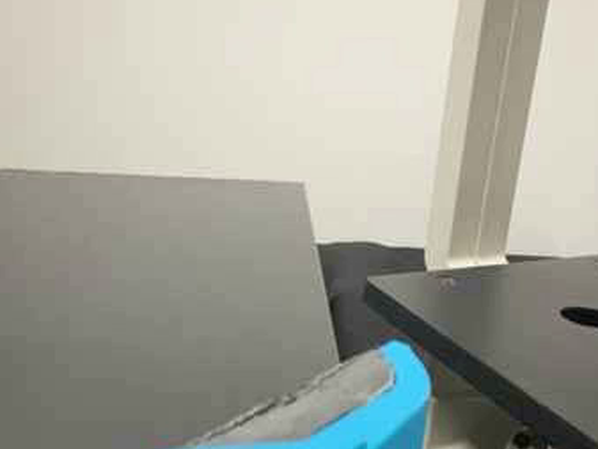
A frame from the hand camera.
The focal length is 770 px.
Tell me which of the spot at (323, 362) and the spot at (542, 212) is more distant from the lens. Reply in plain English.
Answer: The more distant is the spot at (542, 212).
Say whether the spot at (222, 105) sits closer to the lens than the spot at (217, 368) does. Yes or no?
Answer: no
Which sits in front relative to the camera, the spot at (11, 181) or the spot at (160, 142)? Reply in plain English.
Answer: The spot at (11, 181) is closer.
